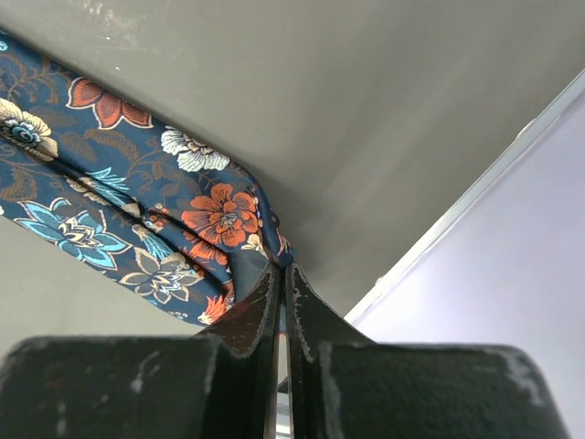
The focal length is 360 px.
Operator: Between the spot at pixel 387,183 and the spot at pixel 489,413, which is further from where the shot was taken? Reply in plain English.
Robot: The spot at pixel 387,183, it's more distant.
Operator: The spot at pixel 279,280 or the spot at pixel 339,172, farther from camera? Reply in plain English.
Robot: The spot at pixel 339,172 is the farther one.
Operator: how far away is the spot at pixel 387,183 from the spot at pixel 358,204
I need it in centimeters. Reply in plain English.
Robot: About 1.5cm, straight-line.
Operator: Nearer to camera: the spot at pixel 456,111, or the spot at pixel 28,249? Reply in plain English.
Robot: The spot at pixel 456,111 is closer.
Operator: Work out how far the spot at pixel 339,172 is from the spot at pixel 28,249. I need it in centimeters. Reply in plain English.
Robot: 14.7cm
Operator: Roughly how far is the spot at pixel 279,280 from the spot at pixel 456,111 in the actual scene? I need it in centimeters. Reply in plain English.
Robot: Roughly 9.3cm in a straight line.
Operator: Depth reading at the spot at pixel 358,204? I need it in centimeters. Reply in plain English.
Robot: 16.1cm.
